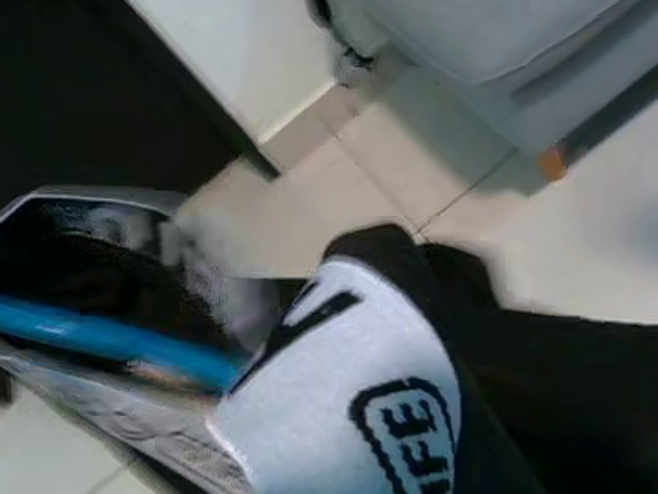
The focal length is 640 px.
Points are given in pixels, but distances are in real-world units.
Length of the straight line joining point column 355, row 103 and point column 602, row 249? 53.7 cm
What is the true 3D distance from point column 408, row 318 to point column 558, row 5? 66.0 cm
Farther one, point column 602, row 249 or point column 408, row 318? Point column 602, row 249
